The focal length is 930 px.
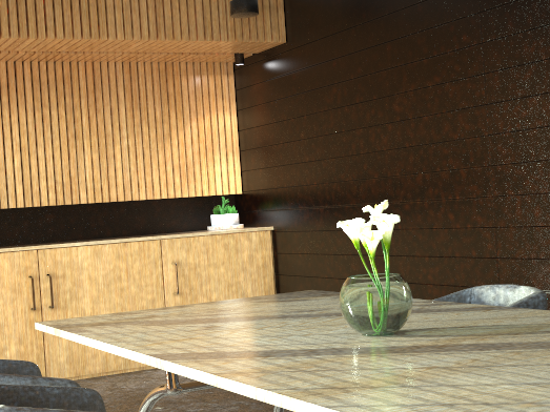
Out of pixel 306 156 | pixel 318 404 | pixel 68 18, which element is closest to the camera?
pixel 318 404

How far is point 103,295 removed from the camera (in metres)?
8.65

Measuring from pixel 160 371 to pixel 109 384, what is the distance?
645 millimetres

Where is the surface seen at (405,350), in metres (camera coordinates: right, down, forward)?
(0.47, 0.52, 3.40)

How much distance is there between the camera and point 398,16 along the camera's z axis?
7.61 meters

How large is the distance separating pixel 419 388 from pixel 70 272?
622 centimetres

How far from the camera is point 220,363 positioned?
335 cm

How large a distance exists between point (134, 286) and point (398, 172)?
277 cm

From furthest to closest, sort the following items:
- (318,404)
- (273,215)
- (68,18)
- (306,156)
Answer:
1. (273,215)
2. (306,156)
3. (68,18)
4. (318,404)

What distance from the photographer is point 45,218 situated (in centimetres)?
922

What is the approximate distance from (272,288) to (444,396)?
6.99 meters

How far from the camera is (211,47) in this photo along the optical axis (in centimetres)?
907

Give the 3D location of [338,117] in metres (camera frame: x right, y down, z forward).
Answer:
(0.56, -0.80, 8.44)

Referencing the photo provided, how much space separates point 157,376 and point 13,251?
1.73 meters

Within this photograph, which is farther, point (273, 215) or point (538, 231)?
point (273, 215)

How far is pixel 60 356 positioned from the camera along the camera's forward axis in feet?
27.6

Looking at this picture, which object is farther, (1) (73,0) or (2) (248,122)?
(2) (248,122)

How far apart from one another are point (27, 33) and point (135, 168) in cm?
206

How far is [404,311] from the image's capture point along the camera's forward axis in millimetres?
3741

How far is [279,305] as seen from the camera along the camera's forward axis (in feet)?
17.0

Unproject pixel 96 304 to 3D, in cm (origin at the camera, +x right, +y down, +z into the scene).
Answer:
(-167, 92, 861)

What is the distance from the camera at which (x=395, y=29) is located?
25.1 feet

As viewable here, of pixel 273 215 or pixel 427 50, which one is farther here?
pixel 273 215
